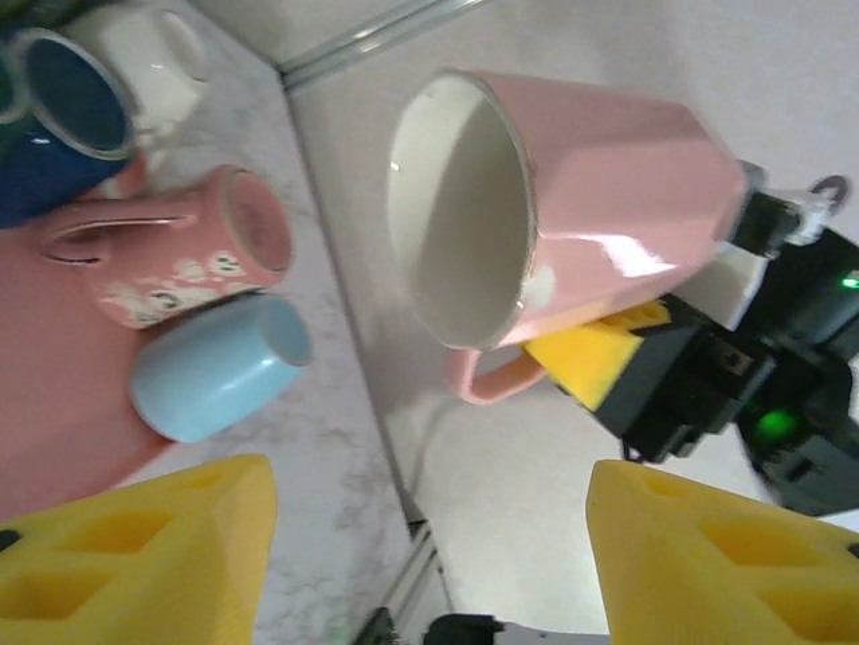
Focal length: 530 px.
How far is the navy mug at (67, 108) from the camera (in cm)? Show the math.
Physical span ≈ 8.6 cm
Opposite edges: (67, 39), (67, 200)
Span in the image = 200 − 39 = 161 px
Depth = focal length × physical span / span in the image = 530 × 8.6 / 161 = 28.3 cm
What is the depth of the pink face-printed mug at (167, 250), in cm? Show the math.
Physical span ≈ 13.9 cm
Opposite edges: (81, 272), (287, 221)
Span in the image = √((287 − 81)² + (272 − 221)²) = 212 px
Depth = focal length × physical span / span in the image = 530 × 13.9 / 212 = 34.8 cm
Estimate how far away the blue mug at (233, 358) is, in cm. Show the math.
Physical span ≈ 12.4 cm
Opposite edges: (140, 414), (300, 318)
Span in the image = √((300 − 140)² + (414 − 318)²) = 187 px
Depth = focal length × physical span / span in the image = 530 × 12.4 / 187 = 35.1 cm
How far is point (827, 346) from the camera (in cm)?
28.4
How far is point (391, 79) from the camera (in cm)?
79.7
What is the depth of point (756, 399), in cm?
30.4
